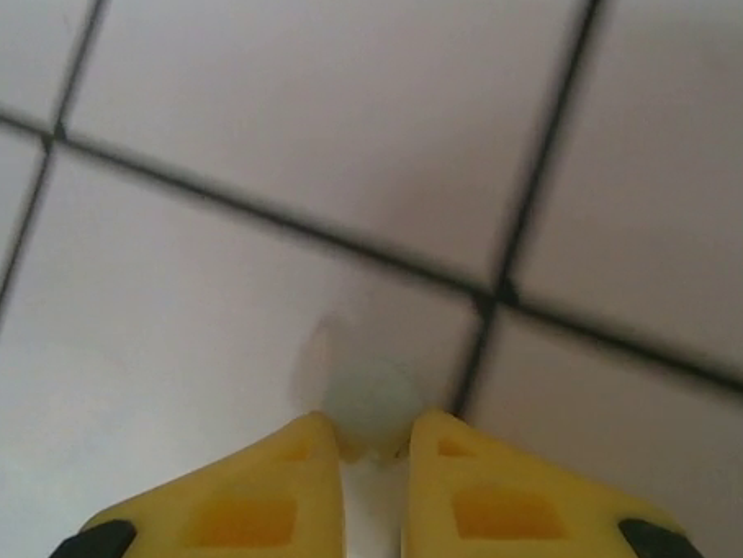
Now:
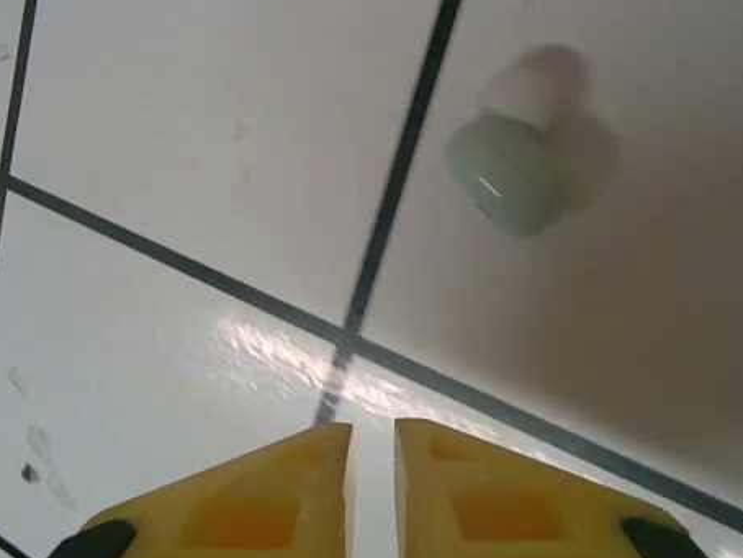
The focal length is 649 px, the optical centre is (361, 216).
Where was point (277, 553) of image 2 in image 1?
on the gripper
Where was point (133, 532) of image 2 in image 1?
on the gripper
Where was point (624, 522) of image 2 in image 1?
on the gripper
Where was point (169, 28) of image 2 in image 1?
out of view
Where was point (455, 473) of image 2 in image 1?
on the gripper
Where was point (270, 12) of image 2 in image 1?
out of view
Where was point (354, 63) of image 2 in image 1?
out of view
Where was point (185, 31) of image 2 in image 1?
out of view
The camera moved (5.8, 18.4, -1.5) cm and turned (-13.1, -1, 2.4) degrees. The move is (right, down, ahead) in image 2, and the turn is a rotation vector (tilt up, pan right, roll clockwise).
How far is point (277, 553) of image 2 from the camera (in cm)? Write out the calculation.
In image 1: it moves with the camera, so can't triangulate
Estimated depth ~ 5.8 cm
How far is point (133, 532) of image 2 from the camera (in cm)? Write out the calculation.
In image 1: it moves with the camera, so can't triangulate
Estimated depth ~ 6.2 cm
